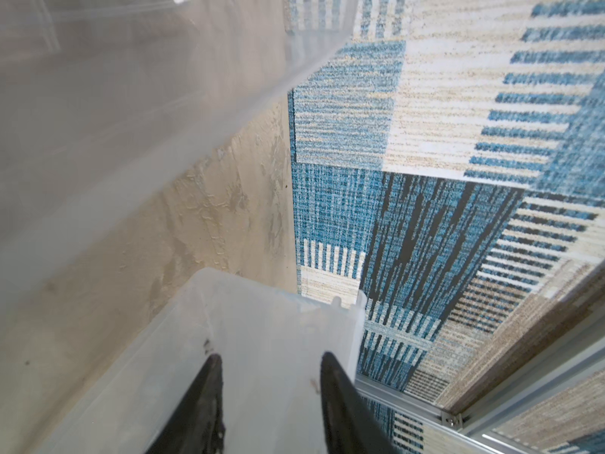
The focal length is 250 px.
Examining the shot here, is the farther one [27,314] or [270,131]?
[270,131]

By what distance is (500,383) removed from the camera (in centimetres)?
49.8

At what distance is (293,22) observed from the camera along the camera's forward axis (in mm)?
233

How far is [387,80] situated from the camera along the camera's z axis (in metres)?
0.26

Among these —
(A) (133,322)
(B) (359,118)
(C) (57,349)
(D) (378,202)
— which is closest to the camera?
(C) (57,349)

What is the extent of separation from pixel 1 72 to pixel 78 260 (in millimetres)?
62

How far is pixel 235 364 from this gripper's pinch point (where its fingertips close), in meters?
0.04

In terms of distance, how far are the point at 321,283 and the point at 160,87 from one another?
0.44 meters

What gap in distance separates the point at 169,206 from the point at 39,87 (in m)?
0.07

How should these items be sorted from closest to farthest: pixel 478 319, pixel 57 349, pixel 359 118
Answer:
1. pixel 57 349
2. pixel 359 118
3. pixel 478 319

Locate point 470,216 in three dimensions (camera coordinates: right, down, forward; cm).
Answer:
(19.8, -1.3, 33.0)

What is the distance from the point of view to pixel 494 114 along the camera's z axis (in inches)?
10.22

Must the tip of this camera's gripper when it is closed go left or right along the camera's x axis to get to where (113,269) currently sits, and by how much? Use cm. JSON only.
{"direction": "left", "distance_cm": 7.5}

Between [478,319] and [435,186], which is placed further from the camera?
[478,319]

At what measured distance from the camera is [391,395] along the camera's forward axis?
0.65 meters

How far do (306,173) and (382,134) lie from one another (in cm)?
10.8

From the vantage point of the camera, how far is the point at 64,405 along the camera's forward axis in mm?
97

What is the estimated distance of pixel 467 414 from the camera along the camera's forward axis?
0.57 metres

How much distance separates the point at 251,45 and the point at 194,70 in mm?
62

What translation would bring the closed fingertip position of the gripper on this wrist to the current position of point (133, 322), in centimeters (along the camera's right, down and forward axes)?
(-7.7, -0.1, 2.8)

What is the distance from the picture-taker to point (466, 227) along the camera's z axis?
0.34m

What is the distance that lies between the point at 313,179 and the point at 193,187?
0.24m

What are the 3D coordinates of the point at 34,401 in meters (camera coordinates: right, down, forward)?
(-0.101, 0.062, 0.086)

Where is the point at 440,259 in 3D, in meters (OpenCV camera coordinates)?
(0.191, 0.042, 0.383)

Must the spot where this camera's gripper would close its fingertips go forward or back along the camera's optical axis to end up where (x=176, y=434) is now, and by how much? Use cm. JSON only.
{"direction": "back", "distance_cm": 3.8}

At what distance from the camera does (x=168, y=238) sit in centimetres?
13.7

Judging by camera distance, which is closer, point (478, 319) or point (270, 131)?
point (270, 131)
